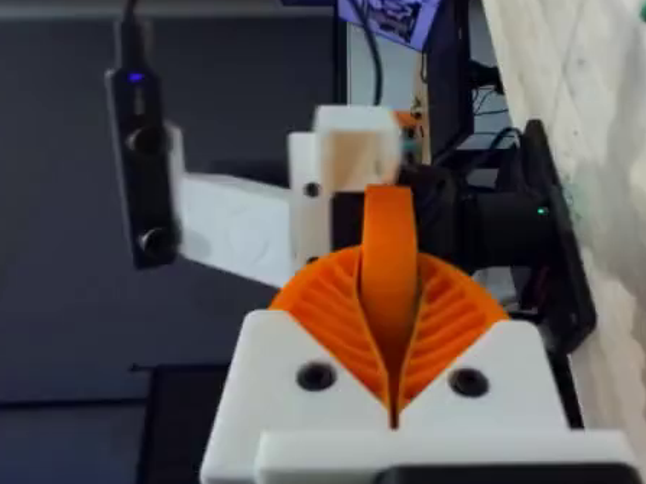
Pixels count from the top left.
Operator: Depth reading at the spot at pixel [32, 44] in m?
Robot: Approx. 3.07 metres.
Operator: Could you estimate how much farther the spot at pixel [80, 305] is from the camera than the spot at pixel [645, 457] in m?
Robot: Approx. 2.14 metres.
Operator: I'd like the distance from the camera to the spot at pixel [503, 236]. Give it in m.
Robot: Approx. 0.40 metres.
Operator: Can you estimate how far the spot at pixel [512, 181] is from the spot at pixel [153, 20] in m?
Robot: Approx. 3.08 metres.
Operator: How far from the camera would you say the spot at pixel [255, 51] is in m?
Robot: Approx. 2.96 metres.
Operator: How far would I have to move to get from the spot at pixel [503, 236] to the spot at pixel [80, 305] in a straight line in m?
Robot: Approx. 2.37 metres.
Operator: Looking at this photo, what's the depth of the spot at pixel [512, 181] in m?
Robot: Approx. 0.50 metres.
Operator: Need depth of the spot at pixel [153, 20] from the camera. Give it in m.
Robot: Approx. 3.09 metres.
